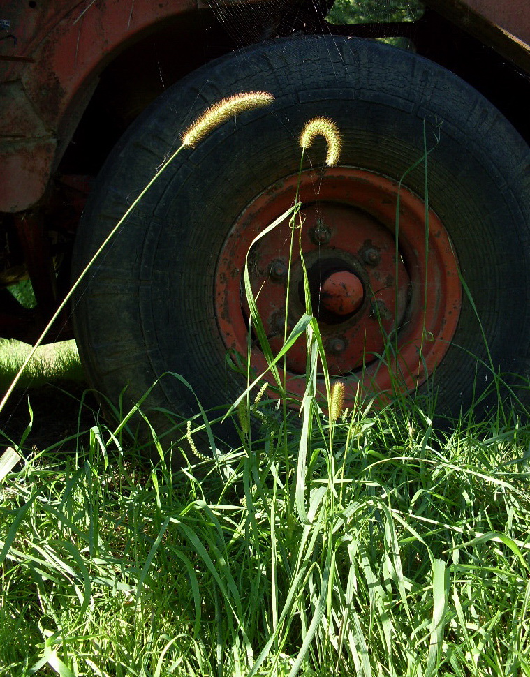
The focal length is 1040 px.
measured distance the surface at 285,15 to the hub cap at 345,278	44 centimetres
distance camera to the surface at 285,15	170 centimetres
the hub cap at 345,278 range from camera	168 centimetres
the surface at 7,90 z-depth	150 centimetres
